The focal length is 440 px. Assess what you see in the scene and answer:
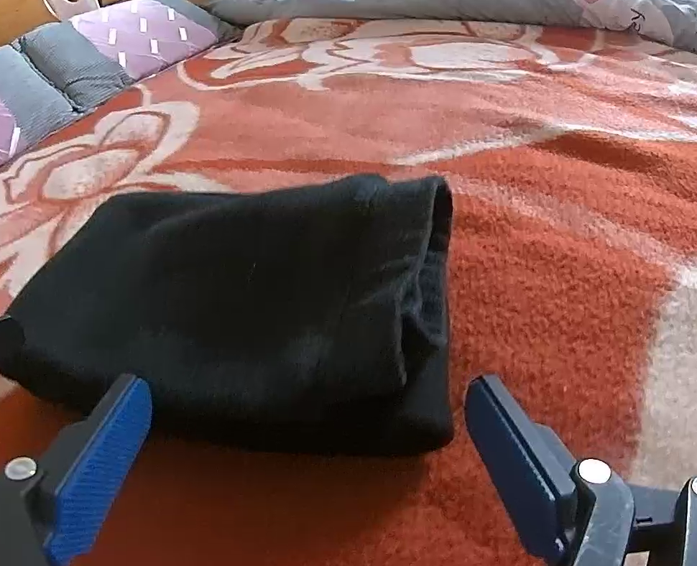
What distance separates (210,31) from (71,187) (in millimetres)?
840

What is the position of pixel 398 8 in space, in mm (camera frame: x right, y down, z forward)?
(124, -601, 839)

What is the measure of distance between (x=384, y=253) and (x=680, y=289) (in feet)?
0.634

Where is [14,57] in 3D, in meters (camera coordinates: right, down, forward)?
(-0.778, -0.528, 0.718)

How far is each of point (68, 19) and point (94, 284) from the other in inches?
43.22

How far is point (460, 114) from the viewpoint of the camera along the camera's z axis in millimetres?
444

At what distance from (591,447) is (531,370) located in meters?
0.051

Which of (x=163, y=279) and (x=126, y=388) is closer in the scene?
(x=126, y=388)

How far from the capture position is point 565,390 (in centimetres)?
18.7

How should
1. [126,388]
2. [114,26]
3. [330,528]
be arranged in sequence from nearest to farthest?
[126,388], [330,528], [114,26]

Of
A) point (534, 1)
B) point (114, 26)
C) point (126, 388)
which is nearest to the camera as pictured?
point (126, 388)

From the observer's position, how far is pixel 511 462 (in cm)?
8.8

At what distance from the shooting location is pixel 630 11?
2.021ft

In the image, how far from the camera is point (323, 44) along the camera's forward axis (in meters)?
0.841

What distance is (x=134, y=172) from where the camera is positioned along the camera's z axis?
47.5cm

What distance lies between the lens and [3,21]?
0.697 metres

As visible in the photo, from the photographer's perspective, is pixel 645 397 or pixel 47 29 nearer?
pixel 645 397

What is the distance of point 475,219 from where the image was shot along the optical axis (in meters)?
0.301

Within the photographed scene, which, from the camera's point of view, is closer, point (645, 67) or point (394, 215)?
point (394, 215)

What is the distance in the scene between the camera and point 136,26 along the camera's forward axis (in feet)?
3.105

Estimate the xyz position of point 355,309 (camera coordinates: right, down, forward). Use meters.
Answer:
(0.003, 0.010, 0.162)

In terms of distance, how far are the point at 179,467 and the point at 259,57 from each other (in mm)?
874

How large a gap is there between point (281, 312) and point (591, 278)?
0.185 metres
